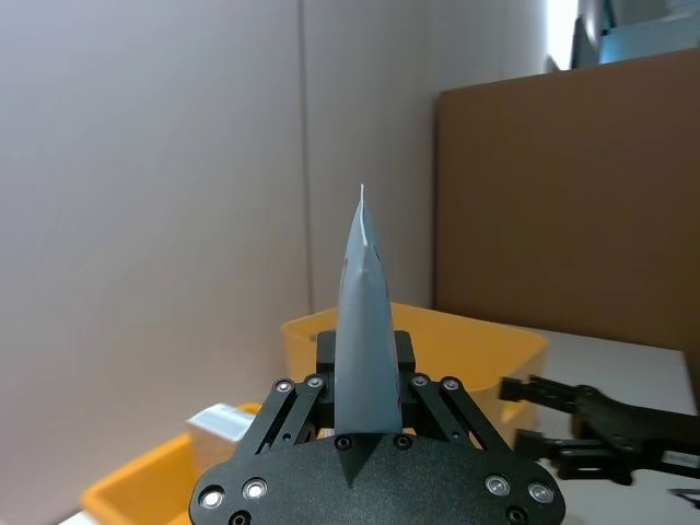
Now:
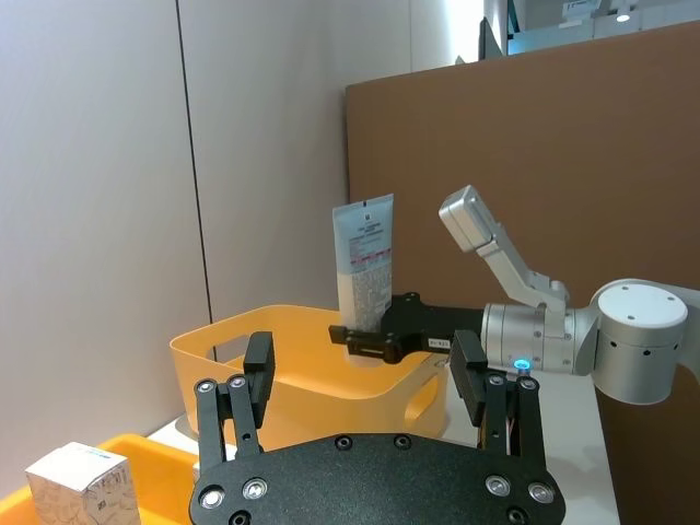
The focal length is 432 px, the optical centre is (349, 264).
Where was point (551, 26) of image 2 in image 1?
[654, 20]
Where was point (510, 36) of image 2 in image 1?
[605, 32]
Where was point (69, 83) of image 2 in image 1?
[217, 96]
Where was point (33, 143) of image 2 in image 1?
[189, 148]
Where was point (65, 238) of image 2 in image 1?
[205, 230]
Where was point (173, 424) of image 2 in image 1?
hidden
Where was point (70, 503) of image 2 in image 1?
[225, 451]
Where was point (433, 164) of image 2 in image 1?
[525, 170]
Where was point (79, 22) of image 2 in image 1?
[228, 43]
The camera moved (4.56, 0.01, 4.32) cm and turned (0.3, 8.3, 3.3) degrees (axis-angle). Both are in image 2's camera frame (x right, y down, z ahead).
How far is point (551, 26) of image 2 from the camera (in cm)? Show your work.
In image 1: (654, 20)
Lens distortion: small
Without the rotation = (654, 20) rotated by (-0.3, -8.3, -3.3) degrees = (555, 29)
Shift in x = 555 - 551 = 4 px, too small to triangulate
Depth ≈ 275.4 cm
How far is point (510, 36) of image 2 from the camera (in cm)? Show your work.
In image 1: (605, 32)
Lens distortion: small
Without the rotation = (605, 32) rotated by (-0.3, -8.3, -3.3) degrees = (514, 39)
Shift in x = 514 - 510 = 4 px, too small to triangulate
Depth ≈ 290.6 cm
